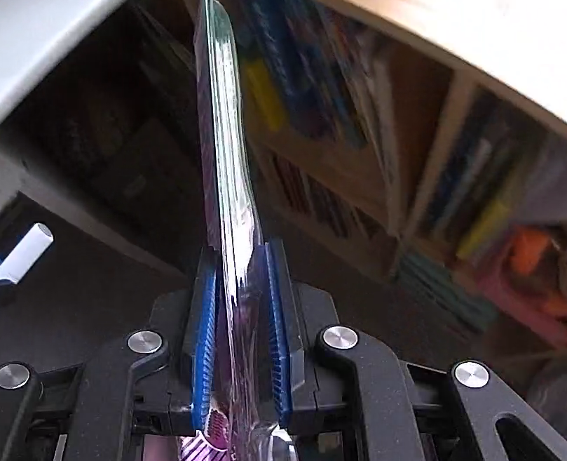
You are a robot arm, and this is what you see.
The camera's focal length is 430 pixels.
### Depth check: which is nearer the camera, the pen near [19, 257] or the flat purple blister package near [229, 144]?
Pretty sure it's the flat purple blister package.

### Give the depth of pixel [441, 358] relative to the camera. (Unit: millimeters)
Somewhere near 852 mm.

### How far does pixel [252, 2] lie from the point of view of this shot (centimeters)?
About 40.9 cm from the camera.

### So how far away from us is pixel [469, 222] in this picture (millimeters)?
448 mm, roughly.

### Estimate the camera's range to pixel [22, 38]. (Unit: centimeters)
About 26.4 cm.

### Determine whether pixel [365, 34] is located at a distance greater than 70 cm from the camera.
nope

